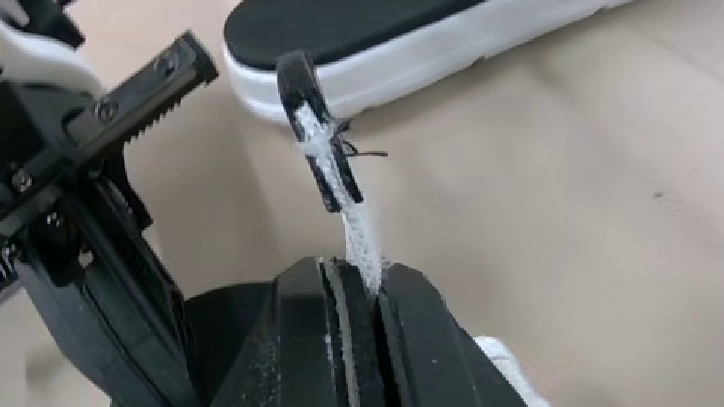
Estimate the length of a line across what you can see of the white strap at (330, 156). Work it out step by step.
True size ≈ 3.3 cm
Endpoints: (288, 56), (381, 276)
Apparent size = √((381 − 288)² + (276 − 56)²) = 239 px
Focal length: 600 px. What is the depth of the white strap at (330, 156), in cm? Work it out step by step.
Depth = focal length × true size ÷ apparent size = 600 × 3.3 ÷ 239 = 8.3 cm
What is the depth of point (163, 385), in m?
0.141
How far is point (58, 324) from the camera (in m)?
0.149
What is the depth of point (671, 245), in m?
0.166
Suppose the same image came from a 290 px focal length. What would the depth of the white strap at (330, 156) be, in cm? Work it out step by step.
Depth = focal length × true size ÷ apparent size = 290 × 3.3 ÷ 239 = 4.0 cm
